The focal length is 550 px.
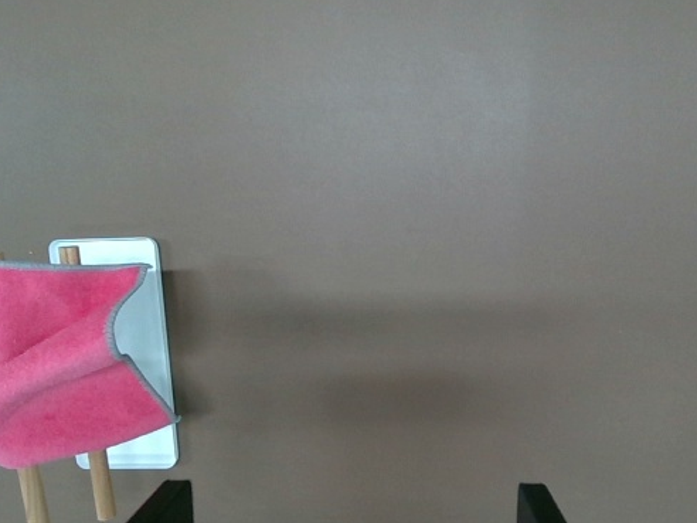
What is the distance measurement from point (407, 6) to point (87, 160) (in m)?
0.33

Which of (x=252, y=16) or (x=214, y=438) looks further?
(x=214, y=438)

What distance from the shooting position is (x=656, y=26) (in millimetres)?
473

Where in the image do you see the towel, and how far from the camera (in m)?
(54, 360), 0.428 m

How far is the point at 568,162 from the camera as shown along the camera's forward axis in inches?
19.55

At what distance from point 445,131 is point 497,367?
234 mm

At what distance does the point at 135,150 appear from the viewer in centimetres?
54.1

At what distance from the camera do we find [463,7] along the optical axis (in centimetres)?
49.0

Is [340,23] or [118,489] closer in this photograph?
[340,23]

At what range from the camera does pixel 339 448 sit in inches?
21.98

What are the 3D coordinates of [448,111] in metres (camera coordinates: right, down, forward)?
(0.092, -0.138, 0.503)

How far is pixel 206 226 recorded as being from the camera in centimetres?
54.3

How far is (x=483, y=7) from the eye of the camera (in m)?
0.49

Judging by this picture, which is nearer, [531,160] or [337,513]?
[531,160]

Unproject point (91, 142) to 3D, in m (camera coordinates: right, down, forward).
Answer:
(-0.244, -0.113, 0.545)

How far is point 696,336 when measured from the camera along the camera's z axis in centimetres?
50.3

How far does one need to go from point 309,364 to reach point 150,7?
364mm
